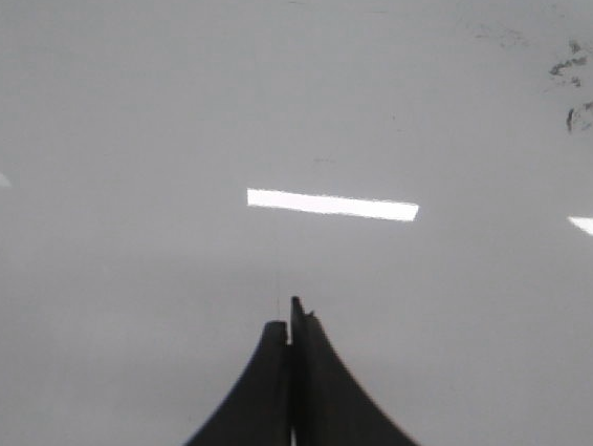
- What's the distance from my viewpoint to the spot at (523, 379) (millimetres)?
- roughly 326 millimetres
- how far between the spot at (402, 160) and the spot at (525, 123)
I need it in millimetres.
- roughly 81 millimetres
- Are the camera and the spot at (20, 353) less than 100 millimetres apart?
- no
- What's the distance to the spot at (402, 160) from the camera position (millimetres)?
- roughly 329 millimetres
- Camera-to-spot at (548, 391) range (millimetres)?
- roughly 326 millimetres
